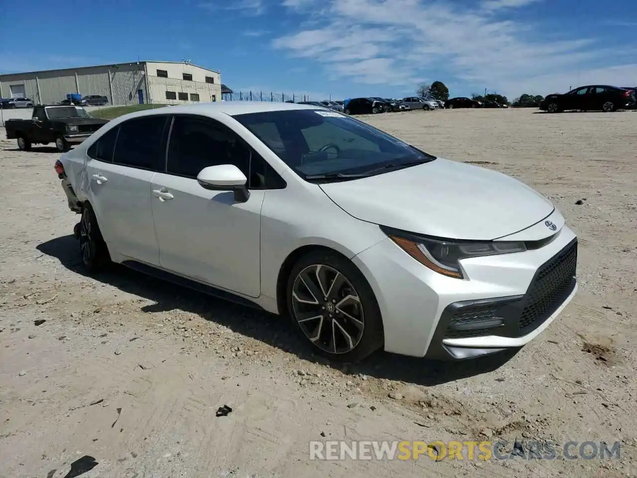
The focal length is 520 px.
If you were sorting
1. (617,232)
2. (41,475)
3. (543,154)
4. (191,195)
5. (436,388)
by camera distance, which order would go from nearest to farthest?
(41,475) → (436,388) → (191,195) → (617,232) → (543,154)

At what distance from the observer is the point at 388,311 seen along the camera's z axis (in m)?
2.99

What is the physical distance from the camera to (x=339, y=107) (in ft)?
147

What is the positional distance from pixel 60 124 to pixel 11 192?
847 cm

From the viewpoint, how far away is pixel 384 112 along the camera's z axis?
4372 cm

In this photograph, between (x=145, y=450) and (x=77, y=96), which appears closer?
(x=145, y=450)

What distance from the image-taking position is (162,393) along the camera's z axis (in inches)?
127

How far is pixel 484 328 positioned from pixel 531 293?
34cm

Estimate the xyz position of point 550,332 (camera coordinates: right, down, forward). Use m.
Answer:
(1.67, 0.67, 3.74)

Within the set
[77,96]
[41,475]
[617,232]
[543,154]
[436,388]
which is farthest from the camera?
[77,96]

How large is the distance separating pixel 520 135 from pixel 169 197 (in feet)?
53.7

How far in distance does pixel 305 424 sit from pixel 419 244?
3.86 feet

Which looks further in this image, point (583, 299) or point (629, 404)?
point (583, 299)

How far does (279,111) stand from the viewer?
4.25 m

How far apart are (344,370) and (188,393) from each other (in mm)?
988

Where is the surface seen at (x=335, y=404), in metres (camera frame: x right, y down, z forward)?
(0.10, 0.96, 3.03)

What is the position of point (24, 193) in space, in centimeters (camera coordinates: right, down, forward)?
(-594, -91, 1052)

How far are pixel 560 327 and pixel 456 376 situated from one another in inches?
42.7

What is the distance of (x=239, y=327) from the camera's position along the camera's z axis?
4074 mm

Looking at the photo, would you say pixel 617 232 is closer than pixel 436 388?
No

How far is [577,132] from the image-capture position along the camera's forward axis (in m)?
17.8

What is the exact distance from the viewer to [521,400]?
2.98 meters

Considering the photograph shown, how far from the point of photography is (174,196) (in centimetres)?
410
